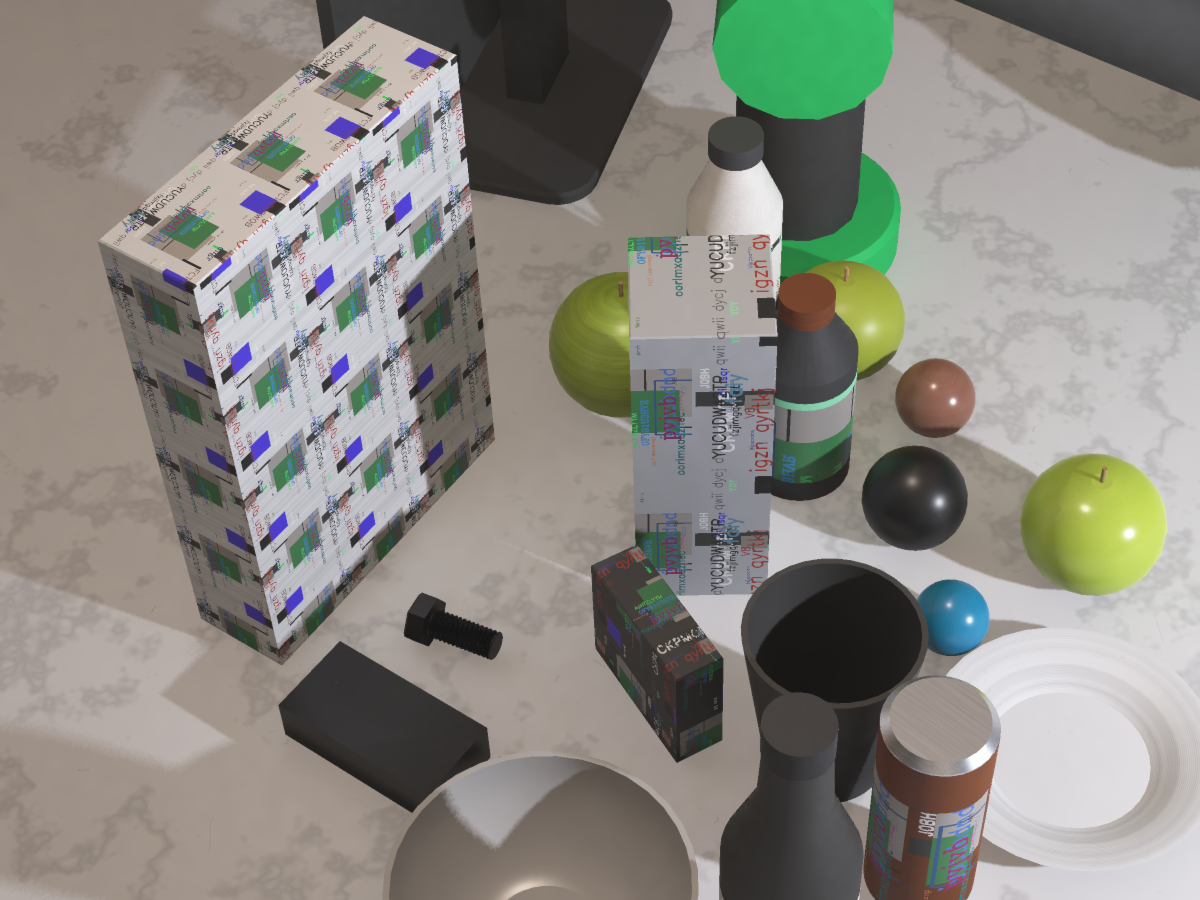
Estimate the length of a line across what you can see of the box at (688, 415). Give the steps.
True size ~ 6.9 cm
Opposite edges: (632, 417), (773, 413)
Apparent size = sqrt((773 - 632)**2 + (417 - 413)**2) = 141 px
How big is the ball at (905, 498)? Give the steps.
True size ~ 5.5 cm
Opposite edges: (862, 498), (967, 498)
Apparent size = 967 - 862 = 105 px
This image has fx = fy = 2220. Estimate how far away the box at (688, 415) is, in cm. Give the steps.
Depth = focal length * true size / apparent size = 2220 * 6.9 / 141 = 108.6 cm
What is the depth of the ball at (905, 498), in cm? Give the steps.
Depth = focal length * true size / apparent size = 2220 * 5.5 / 105 = 116.3 cm
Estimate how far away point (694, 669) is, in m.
1.074
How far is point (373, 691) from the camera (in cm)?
112.7
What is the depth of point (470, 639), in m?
1.158
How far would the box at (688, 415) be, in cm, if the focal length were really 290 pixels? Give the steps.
Depth = focal length * true size / apparent size = 290 * 6.9 / 141 = 14.2 cm
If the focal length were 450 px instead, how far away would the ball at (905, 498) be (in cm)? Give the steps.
Depth = focal length * true size / apparent size = 450 * 5.5 / 105 = 23.6 cm
